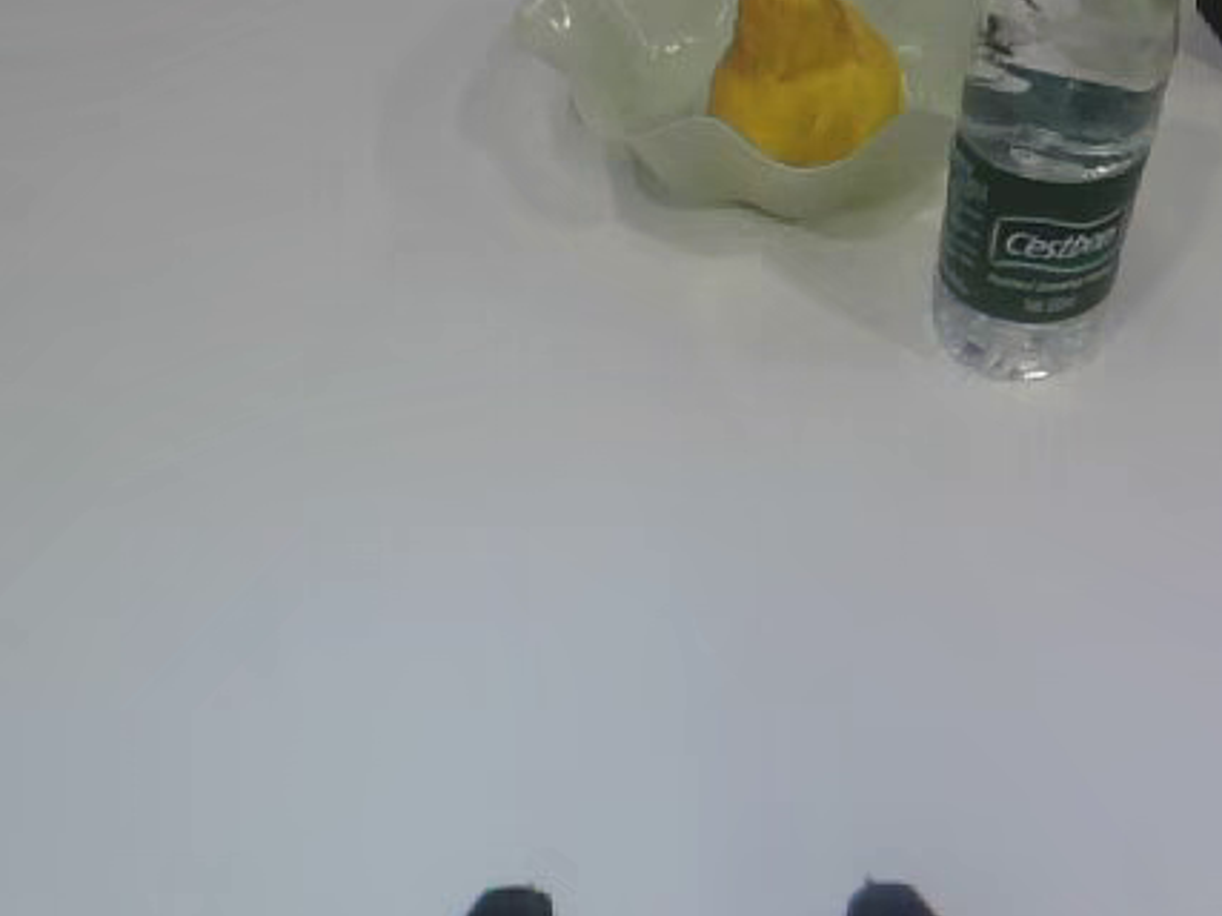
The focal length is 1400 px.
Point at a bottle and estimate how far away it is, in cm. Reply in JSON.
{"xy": [1074, 50], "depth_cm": 40.0}
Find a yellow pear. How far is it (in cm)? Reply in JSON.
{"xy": [805, 78], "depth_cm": 51.4}
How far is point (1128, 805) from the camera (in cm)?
38.2
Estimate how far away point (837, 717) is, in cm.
40.4
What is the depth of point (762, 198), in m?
0.535
